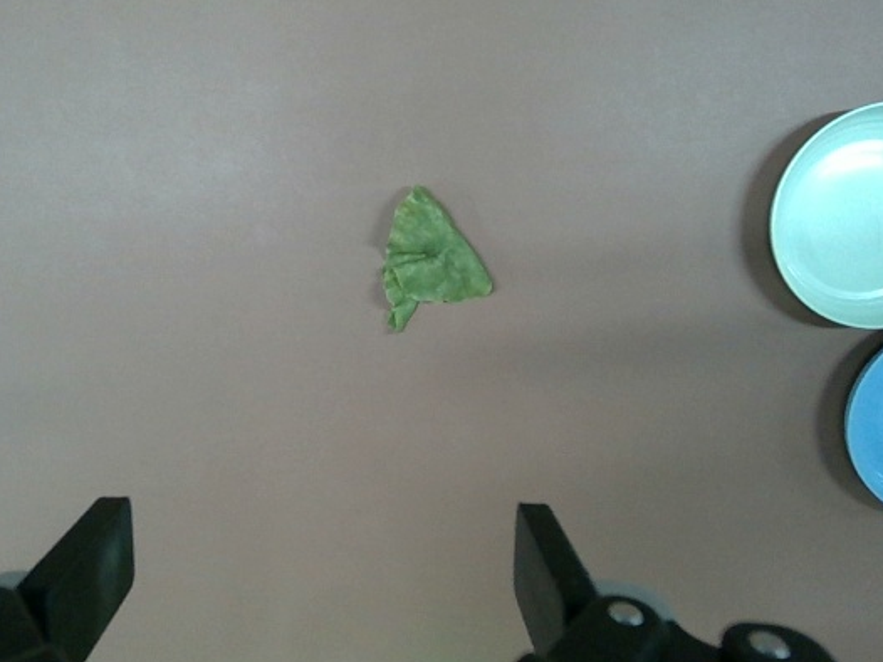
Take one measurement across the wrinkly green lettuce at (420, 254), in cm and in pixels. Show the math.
True size ≈ 9.8 cm
Edges: (400, 203), (440, 303)
Size in pixels = √((440 - 400)² + (303 - 203)²) = 108 px
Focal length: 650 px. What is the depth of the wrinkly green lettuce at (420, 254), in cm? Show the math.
Depth = focal length × true size / size in pixels = 650 × 9.8 / 108 = 59.0 cm
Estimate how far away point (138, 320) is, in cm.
61.6
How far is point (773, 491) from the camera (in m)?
0.63
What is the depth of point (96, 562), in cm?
13.1
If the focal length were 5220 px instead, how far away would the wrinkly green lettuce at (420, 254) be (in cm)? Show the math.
Depth = focal length × true size / size in pixels = 5220 × 9.8 / 108 = 473.7 cm
